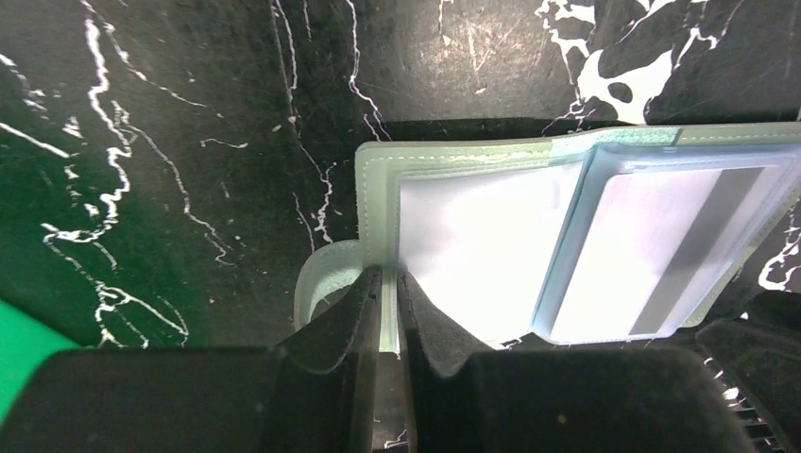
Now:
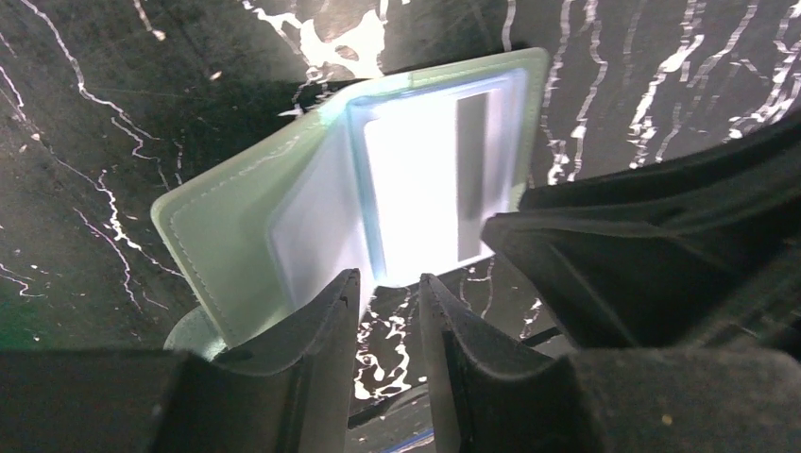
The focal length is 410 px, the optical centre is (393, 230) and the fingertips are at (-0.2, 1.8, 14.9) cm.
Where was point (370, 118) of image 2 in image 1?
[620, 171]
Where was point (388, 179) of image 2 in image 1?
[604, 235]
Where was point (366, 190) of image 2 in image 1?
[571, 238]
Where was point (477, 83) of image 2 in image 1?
[755, 155]
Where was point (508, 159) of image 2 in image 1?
[742, 240]
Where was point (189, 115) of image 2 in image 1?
[435, 125]
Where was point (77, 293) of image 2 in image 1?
[261, 270]
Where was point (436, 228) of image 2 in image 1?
[626, 296]
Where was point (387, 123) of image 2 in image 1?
[637, 179]
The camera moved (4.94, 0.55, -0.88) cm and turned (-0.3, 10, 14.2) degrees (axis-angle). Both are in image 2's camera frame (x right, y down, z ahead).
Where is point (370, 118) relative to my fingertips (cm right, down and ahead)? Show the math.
Same point in image 1: (620, 171)
Lens distortion: small
With the camera's turn undone = (620, 171) rotated by (0.3, -10, -14.2) degrees = (515, 131)
Parallax in x = 515 - 370 = 145 px
Pixels from centre = 515 - 393 = 122 px
Depth = (focal length * move right - pixels from centre * move ahead) / parallax = (410 * 4.94 - 122 * (-0.88)) / 145 = (2025.4 - (-107.36)) / 145 = 2132.76 / 145 = 14.7 cm
Right of the camera = (x - centre x) * depth / focal length = (370 - 393) * 14.7 / 410 = -0.8 cm
Down from the camera = (y - centre y) * depth / focal length = (118 - 230) * 14.7 / 410 = -4.0 cm
Offset = (right, down, depth) - fingertips = (-0.8, -4.0, 14.7) - (-0.2, 1.8, 14.9) = (-0.6, -5.8, -0.2) cm
If I closed now, would that point be between the fingertips? no
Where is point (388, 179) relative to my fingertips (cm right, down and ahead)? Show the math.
Same point in image 1: (604, 235)
Lens distortion: small
With the camera's turn undone = (604, 235) rotated by (0.3, -10, -14.2) degrees = (516, 193)
Parallax in x = 516 - 388 = 128 px
Pixels from centre = 516 - 393 = 123 px
Depth = (focal length * move right - pixels from centre * move ahead) / parallax = (410 * 4.94 - 123 * (-0.88)) / 128 = (2025.4 - (-108.24)) / 128 = 2133.64 / 128 = 16.7 cm
Right of the camera = (x - centre x) * depth / focal length = (388 - 393) * 16.7 / 410 = -0.2 cm
Down from the camera = (y - centre y) * depth / focal length = (179 - 230) * 16.7 / 410 = -2.1 cm
Offset = (right, down, depth) - fingertips = (-0.2, -2.1, 16.7) - (-0.2, 1.8, 14.9) = (0.0, -3.9, 1.8) cm
If I closed now, would that point be between the fingertips? no
